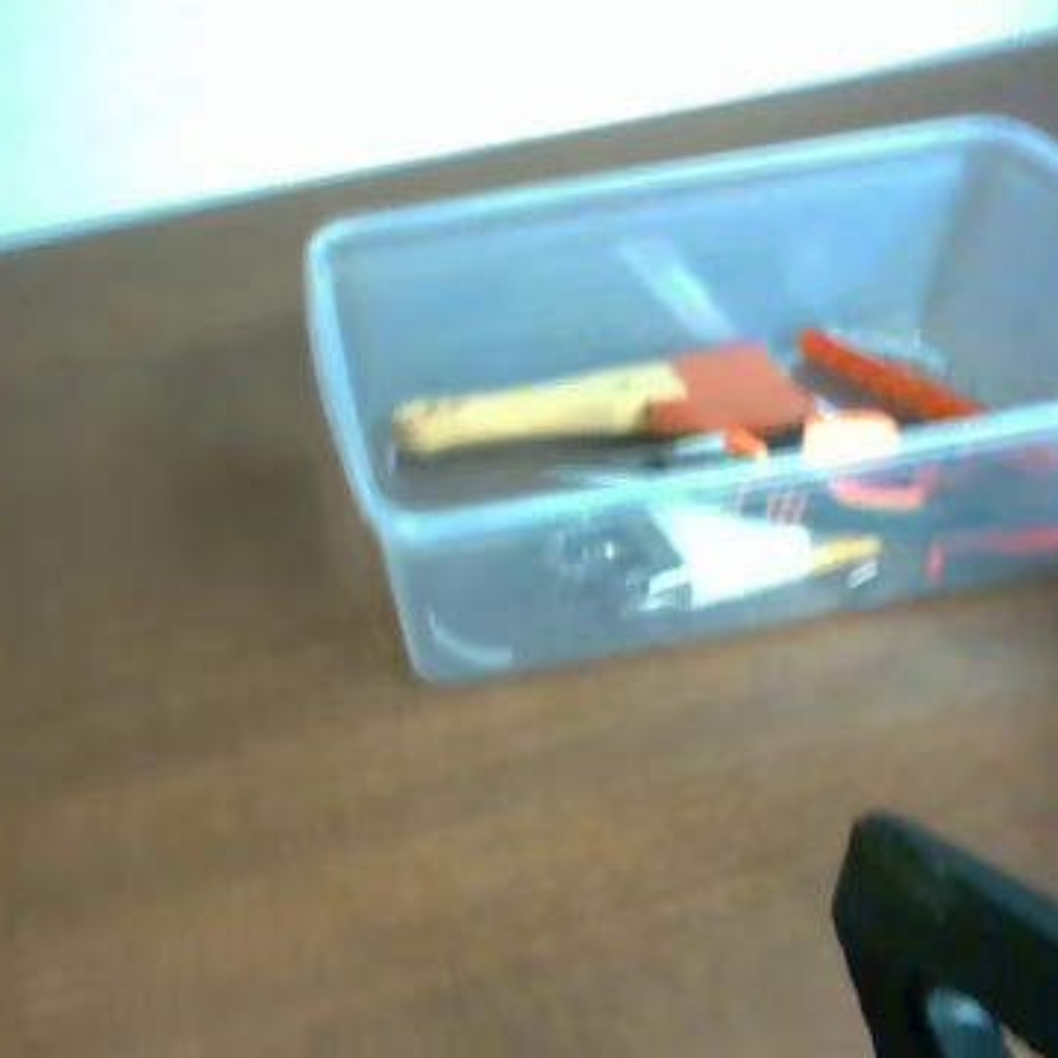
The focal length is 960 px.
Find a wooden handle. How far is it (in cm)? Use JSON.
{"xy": [583, 407], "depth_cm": 42.1}
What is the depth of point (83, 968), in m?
0.296
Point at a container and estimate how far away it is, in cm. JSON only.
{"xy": [941, 236], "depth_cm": 44.2}
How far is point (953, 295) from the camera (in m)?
0.451
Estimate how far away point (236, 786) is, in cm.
33.5
